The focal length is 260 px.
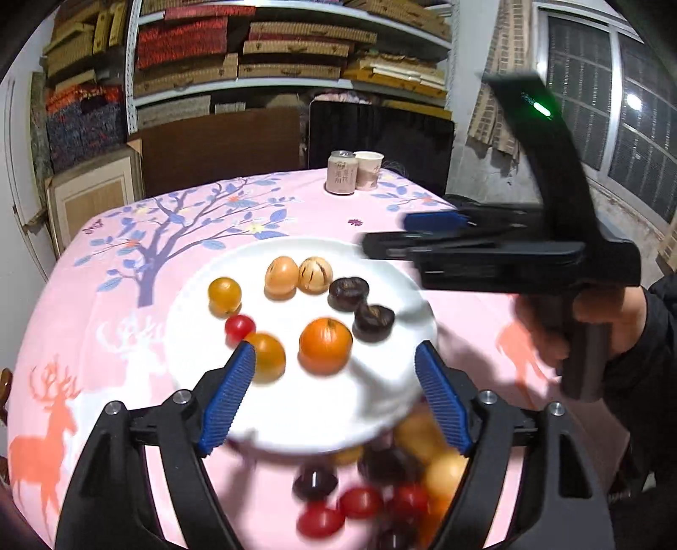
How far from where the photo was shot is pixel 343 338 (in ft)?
0.683

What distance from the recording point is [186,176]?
3.499ft

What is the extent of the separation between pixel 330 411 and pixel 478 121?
1.742m

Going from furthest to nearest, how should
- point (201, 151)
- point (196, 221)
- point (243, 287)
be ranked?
point (201, 151), point (196, 221), point (243, 287)

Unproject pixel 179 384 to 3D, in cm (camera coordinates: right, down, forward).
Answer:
(-11.7, 7.9, 15.8)

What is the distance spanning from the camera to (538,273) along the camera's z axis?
84 mm

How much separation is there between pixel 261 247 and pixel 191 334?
5.58 inches

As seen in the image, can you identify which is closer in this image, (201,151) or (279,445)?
(279,445)

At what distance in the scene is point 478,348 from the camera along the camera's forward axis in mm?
255

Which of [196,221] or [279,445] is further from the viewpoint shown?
[196,221]

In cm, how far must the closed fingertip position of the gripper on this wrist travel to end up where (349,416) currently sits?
9.3

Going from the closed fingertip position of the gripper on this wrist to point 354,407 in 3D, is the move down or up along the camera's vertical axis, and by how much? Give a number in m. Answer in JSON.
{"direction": "down", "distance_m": 0.069}

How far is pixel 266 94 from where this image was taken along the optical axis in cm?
107.9

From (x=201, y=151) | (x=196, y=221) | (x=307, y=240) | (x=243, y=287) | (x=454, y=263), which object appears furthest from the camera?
(x=201, y=151)

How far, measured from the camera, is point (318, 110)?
108.0 cm

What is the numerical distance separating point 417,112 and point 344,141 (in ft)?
1.687

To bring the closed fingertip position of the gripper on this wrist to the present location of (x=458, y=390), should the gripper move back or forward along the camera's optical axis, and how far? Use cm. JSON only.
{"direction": "back", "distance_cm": 5.1}

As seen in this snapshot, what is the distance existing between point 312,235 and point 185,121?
1097mm

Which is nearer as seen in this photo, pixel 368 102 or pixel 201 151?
pixel 201 151

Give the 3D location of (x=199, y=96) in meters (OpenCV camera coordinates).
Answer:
(-0.665, -0.894, 0.914)

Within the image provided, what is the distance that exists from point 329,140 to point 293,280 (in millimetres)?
1164

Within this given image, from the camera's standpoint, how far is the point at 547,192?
0.081 m

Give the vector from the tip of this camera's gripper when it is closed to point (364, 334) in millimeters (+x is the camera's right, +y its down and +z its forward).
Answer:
(29, 19, 114)

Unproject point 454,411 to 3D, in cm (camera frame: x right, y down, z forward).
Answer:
(4.0, 4.4, 7.2)

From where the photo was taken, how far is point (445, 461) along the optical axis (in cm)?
13.5

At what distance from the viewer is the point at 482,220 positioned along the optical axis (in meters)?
0.167

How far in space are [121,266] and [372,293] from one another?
0.374m
